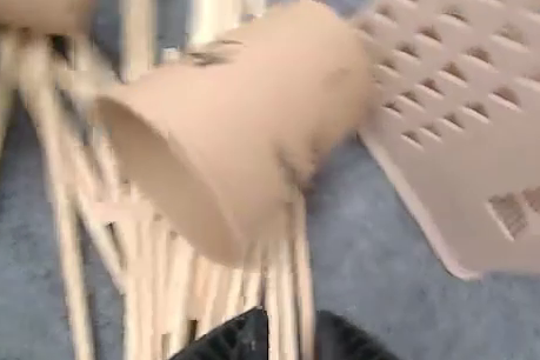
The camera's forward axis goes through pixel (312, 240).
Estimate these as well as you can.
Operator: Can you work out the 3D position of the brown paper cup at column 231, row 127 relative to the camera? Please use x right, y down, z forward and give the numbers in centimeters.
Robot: (-2.4, -3.4, 15.9)
